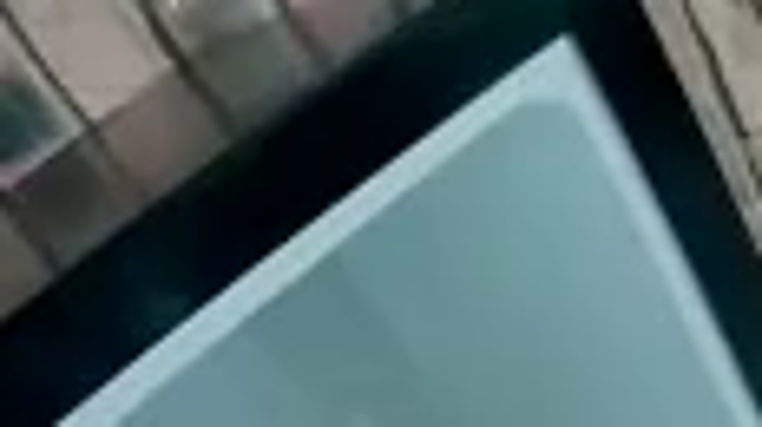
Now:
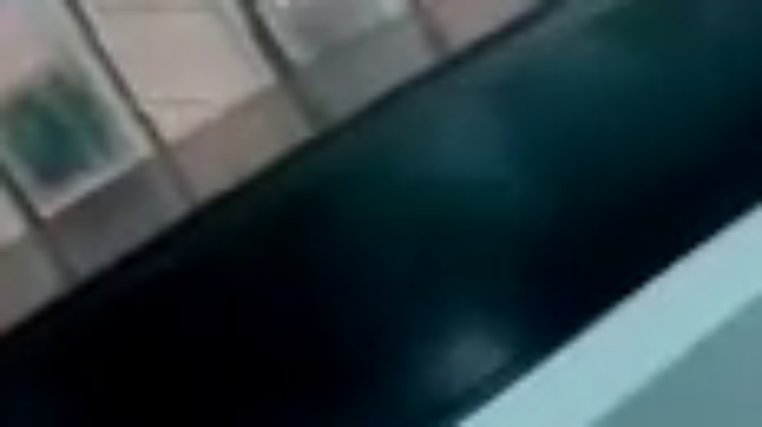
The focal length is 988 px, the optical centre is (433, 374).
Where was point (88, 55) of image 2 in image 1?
[27, 60]
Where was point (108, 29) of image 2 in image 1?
[40, 38]
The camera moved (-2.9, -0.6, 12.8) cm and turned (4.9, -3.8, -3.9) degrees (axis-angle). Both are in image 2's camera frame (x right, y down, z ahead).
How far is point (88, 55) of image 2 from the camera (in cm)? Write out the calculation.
In image 1: (27, 60)
Lens distortion: too large to triangulate
Estimated depth ≈ 36.7 cm
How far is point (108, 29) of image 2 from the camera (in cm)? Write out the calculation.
In image 1: (40, 38)
Lens distortion: too large to triangulate
Estimated depth ≈ 36.7 cm
